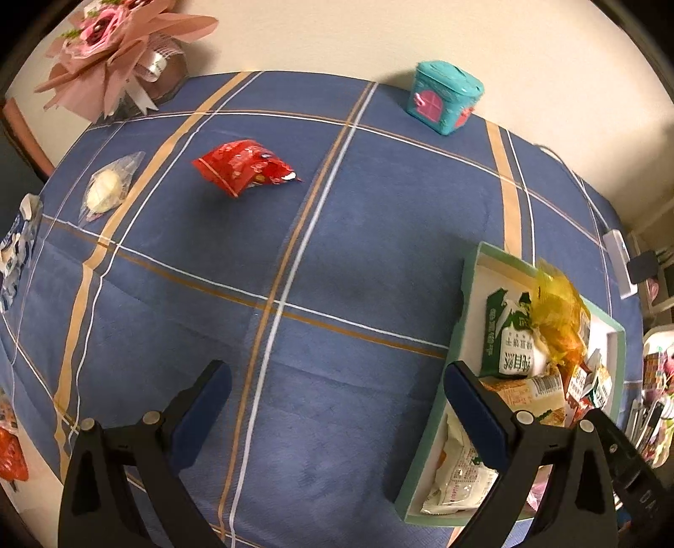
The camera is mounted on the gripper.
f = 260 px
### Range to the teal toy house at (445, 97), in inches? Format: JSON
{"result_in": 9}

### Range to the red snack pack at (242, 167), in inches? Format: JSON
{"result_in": 7}

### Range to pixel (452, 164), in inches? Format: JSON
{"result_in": 10}

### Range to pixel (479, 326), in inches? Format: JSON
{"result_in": 8}

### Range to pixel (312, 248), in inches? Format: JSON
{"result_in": 8}

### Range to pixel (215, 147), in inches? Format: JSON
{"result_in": 10}

